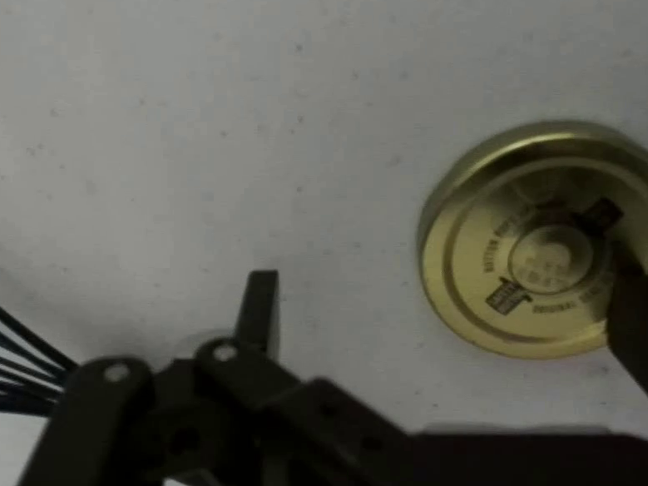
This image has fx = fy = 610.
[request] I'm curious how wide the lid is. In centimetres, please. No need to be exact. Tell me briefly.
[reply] Around 6 centimeters, I'd say.
